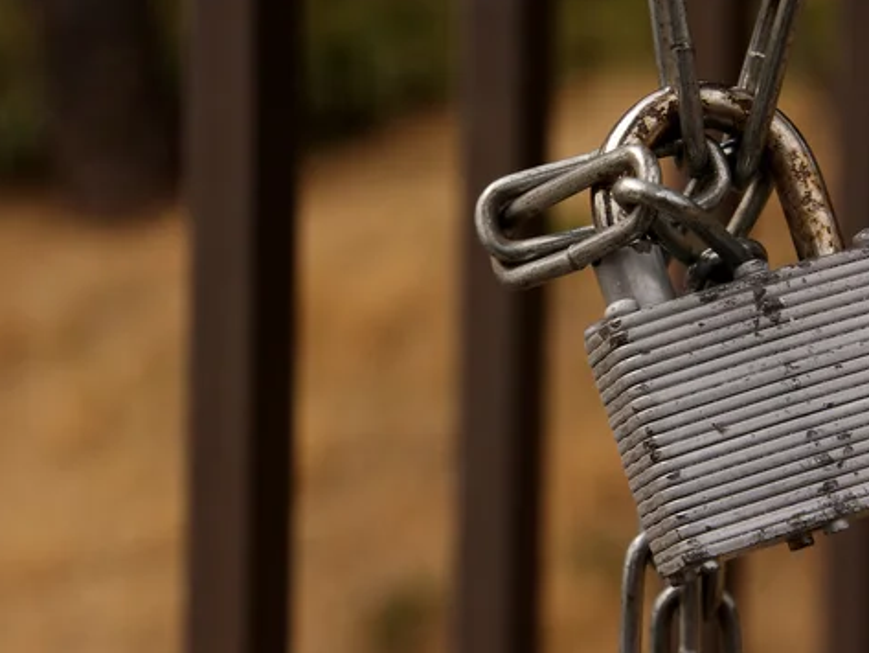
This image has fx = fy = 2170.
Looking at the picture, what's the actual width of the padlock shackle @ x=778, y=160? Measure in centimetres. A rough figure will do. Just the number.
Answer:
3
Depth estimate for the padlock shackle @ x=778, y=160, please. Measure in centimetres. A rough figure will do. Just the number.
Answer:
29
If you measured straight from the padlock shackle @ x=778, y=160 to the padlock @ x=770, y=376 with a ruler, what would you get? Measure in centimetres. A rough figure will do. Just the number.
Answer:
3
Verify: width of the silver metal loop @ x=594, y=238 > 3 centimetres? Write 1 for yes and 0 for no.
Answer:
0
